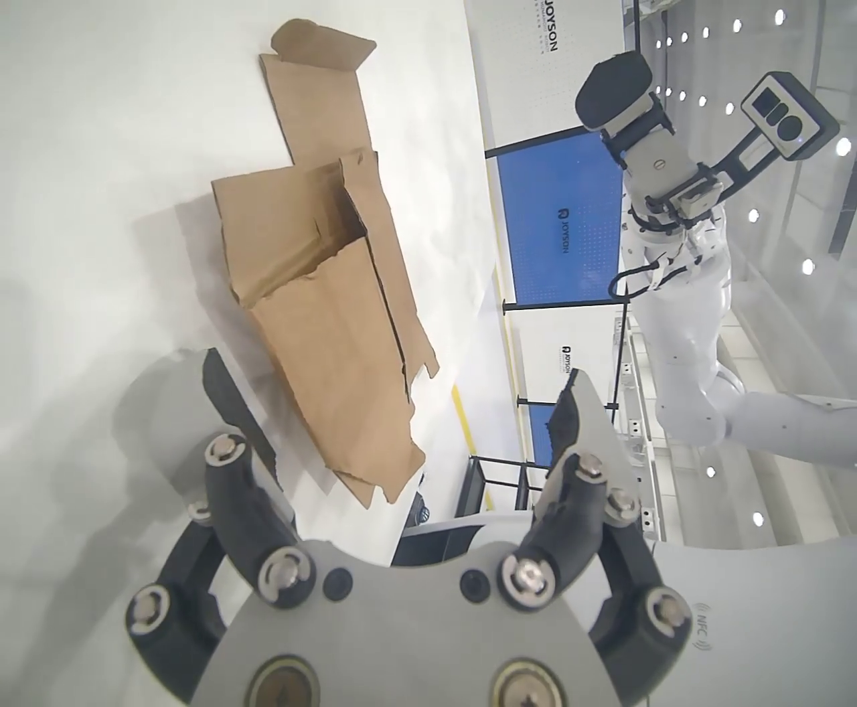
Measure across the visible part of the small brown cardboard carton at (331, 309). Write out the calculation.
True size ≈ 21.6 cm
Edges: (277, 31), (369, 503)
Size in pixels = √((369 − 277)² + (503 − 31)²) = 481 px
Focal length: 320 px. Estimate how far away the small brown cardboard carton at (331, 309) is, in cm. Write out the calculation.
Distance = focal length × true size ÷ size in pixels = 320 × 21.6 ÷ 481 = 14.4 cm
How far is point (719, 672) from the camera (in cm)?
21.4
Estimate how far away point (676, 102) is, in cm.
435.1
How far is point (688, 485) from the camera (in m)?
4.45
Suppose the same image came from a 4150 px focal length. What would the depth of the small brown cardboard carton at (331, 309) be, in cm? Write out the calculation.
Distance = focal length × true size ÷ size in pixels = 4150 × 21.6 ÷ 481 = 186.4 cm
